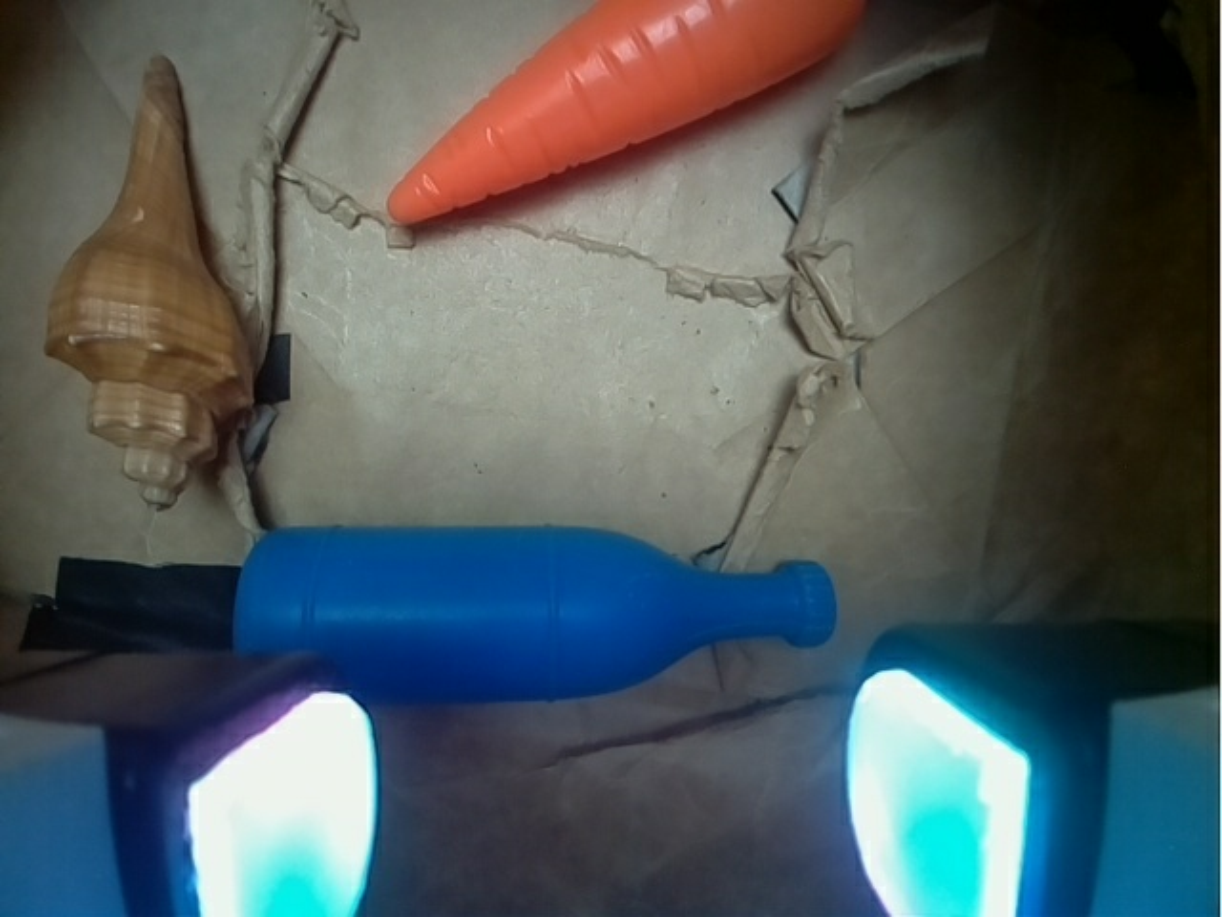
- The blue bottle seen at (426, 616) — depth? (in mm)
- The camera is 105 millimetres from the blue bottle seen at (426, 616).
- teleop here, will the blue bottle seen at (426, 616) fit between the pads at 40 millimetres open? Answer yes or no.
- Yes.
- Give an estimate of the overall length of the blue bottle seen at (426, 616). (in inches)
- Approximately 4.3 inches.
